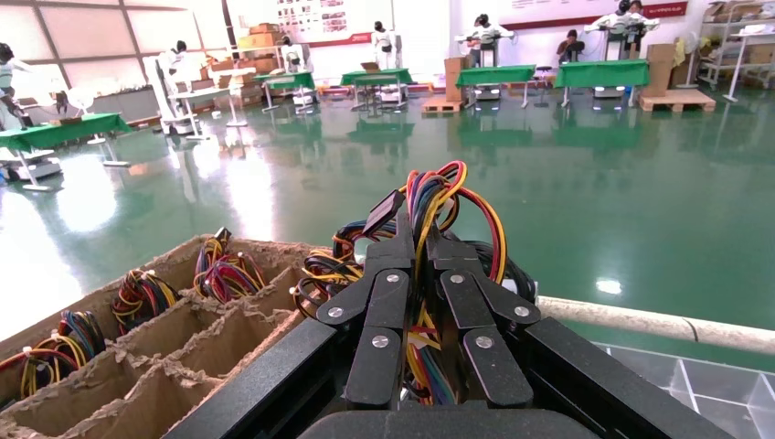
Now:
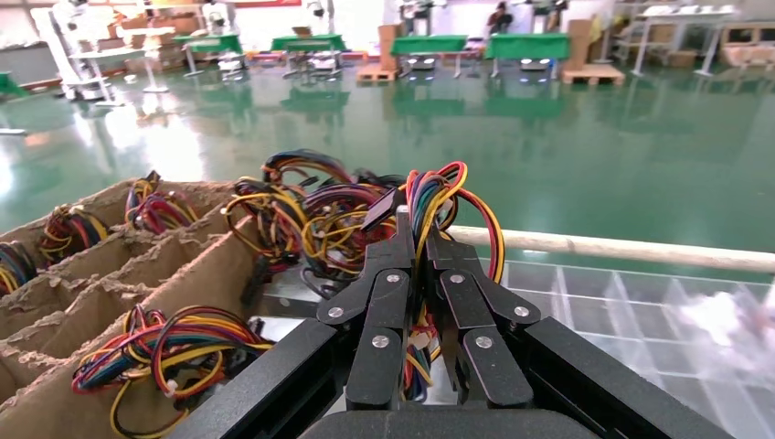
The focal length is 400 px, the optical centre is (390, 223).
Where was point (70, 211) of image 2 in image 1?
[142, 276]
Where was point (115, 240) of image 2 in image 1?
[182, 307]
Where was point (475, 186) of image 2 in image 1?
[546, 222]
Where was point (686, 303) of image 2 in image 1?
out of view
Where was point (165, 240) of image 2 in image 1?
[230, 311]
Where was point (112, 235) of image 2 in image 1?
[180, 301]
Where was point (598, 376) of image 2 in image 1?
on the gripper
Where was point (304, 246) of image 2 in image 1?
hidden
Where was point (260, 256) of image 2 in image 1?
hidden
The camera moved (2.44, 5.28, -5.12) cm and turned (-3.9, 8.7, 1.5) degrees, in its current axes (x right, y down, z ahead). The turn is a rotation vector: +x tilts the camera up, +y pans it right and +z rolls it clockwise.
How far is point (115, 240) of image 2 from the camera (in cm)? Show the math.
Match in image 1: (182, 307)
Lens distortion: small
Corrected for the turn = (182, 307) rotated by (3.9, -8.7, -1.5) degrees = (103, 292)
Parallax in y = 292 - 240 = 52 px
Pixels from centre = 292 - 223 = 69 px
Depth = (focal length * move down - pixels from centre * move ahead) / parallax = (400 * 5.28 - 69 * (-5.12)) / 52 = (2112 - (-353.28)) / 52 = 2465.28 / 52 = 47.4 cm
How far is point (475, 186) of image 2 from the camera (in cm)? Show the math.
Match in image 1: (546, 222)
Lens distortion: small
Corrected for the turn = (546, 222) rotated by (3.9, -8.7, -1.5) degrees = (479, 192)
Parallax in y = 192 - 186 = 6 px, too small to triangulate
Depth ~ 287.3 cm
